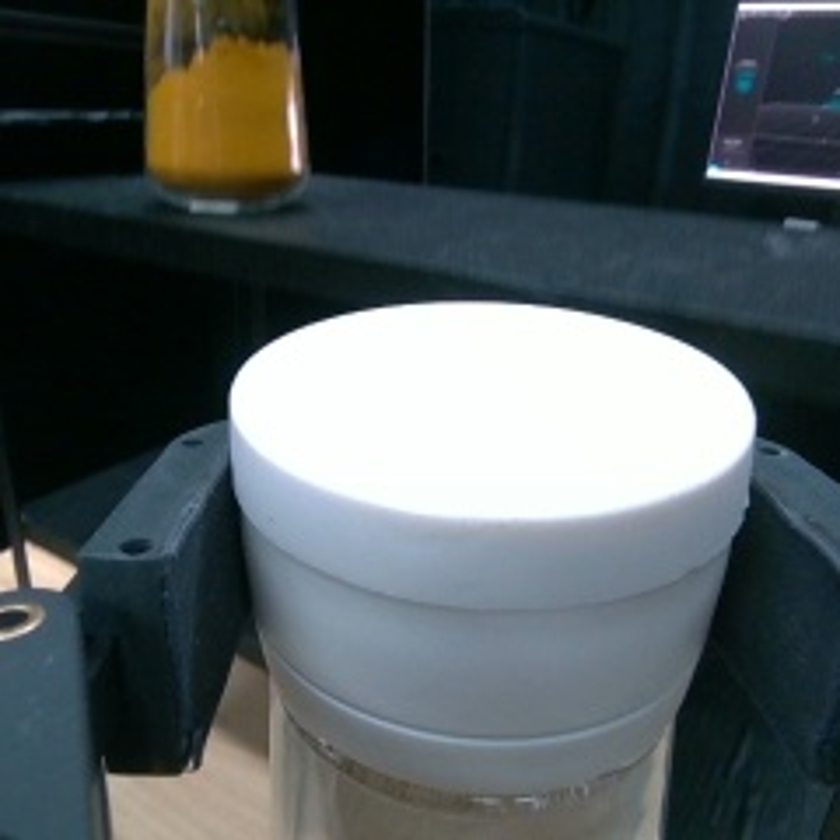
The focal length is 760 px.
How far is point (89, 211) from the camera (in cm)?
27.2
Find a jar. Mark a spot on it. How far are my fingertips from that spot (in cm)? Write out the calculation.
Where the fingertips would meet: at (461, 464), depth ≈ 11.2 cm
Jar: at (225, 99), depth ≈ 26.3 cm
Ahead = object depth - fingertip depth = 26.3 - 11.2 = 15.1 cm
Right of the fingertips ≈ -7.0 cm
Down from the fingertips ≈ -11.8 cm
Straight-line distance = √(ahead² + right² + down²) = √(15.1² + (-7.0)² + (-11.8)²) = 20.4 cm
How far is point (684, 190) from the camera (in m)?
1.928
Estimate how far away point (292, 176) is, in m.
0.284
